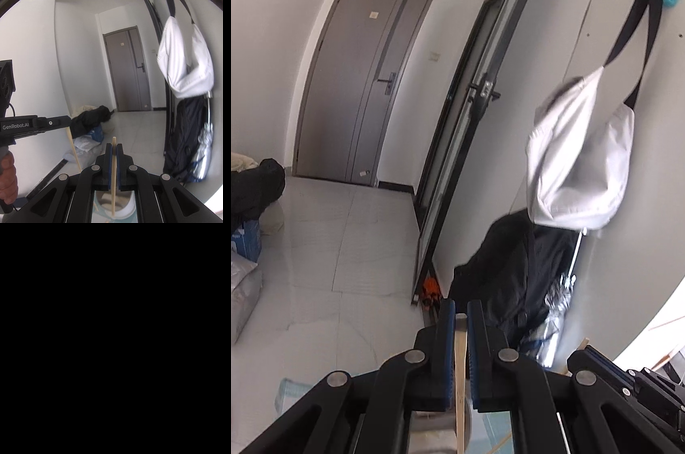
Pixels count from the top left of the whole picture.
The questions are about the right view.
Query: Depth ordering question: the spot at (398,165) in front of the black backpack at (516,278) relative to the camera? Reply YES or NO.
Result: NO
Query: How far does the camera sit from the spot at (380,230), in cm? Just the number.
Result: 168.2
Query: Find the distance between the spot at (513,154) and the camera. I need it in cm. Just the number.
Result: 78.2
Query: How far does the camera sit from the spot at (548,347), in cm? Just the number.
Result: 43.8
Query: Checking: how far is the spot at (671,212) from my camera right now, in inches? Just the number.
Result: 11.6
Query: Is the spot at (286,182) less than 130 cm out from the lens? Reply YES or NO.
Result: NO
